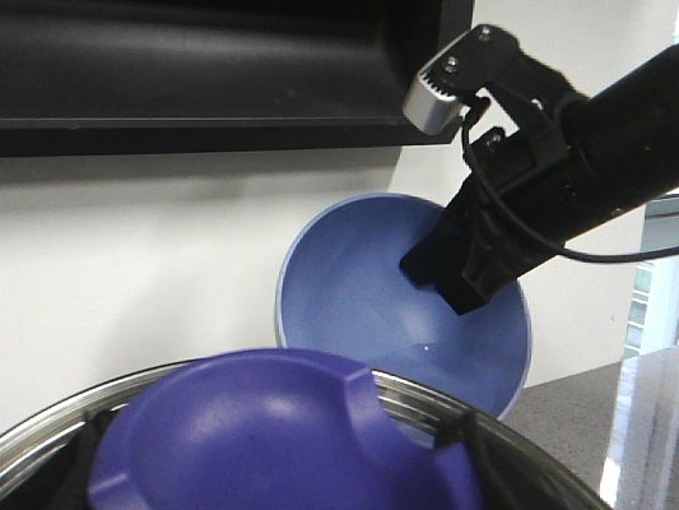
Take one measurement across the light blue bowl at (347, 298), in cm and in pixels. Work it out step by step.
True span ≈ 13.9 cm
Edges: (289, 251), (530, 331)
Span in pixels = √((530 - 289)² + (331 - 251)²) = 254 px
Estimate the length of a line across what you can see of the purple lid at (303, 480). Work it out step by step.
True span ≈ 5.8 cm
Edges: (91, 480), (475, 480)
Span in pixels = 475 - 91 = 384 px
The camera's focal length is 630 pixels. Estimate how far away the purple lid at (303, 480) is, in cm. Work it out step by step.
Depth = focal length · true span / span in pixels = 630 · 5.8 / 384 = 9.5 cm
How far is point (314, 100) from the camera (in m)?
0.478
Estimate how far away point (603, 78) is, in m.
0.673
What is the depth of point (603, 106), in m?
0.281
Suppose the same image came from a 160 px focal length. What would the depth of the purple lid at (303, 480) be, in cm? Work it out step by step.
Depth = focal length · true span / span in pixels = 160 · 5.8 / 384 = 2.4 cm
